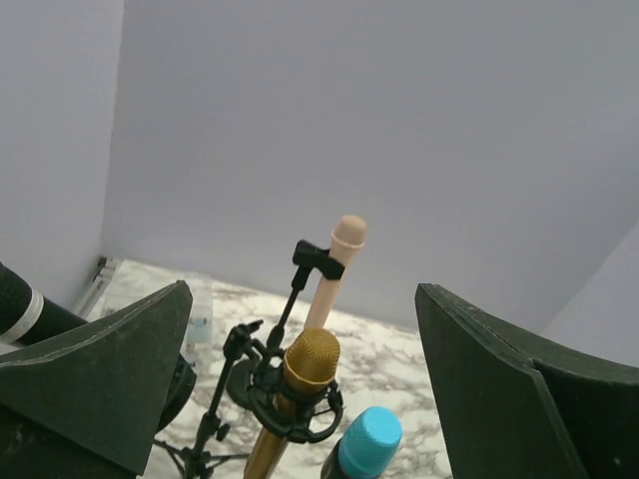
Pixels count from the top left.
Q: In terms of distance from the camera, by what margin does the surface at (199, 353) exceed the surface at (4, 311)? No need to be exact. Say it as you would aloud.
A: Twenty inches.
Q: What depth does the camera see the surface at (460, 65) at? No need to be exact. Say it as you would aloud.
A: Twenty-nine inches.
Q: distance from camera to the surface at (408, 82)? No need to be exact. Say it as you would aloud.
A: Twenty-nine inches.
Q: The surface at (50, 116) and the surface at (421, 133): distance? No need to be exact. Say it as you would aloud.
A: Twenty-five inches.
